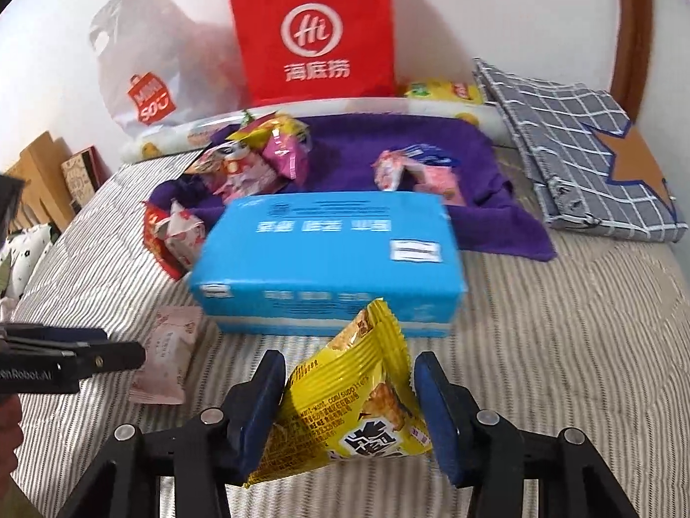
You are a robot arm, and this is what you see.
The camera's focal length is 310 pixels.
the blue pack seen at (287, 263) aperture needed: 9 centimetres.
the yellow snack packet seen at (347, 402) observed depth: 9 centimetres.
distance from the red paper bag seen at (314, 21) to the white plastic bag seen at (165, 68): 23 centimetres.
